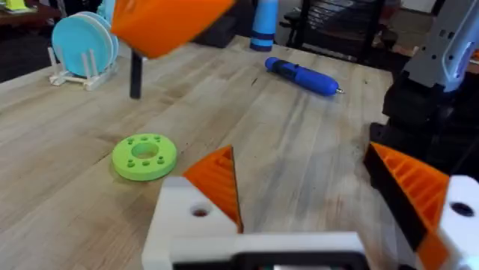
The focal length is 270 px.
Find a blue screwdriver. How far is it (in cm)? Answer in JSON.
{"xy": [316, 82], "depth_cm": 65.0}
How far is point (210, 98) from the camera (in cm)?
58.5
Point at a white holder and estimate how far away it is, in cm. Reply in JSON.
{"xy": [62, 76], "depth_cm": 56.1}
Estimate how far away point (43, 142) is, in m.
0.414
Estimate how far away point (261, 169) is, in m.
0.423
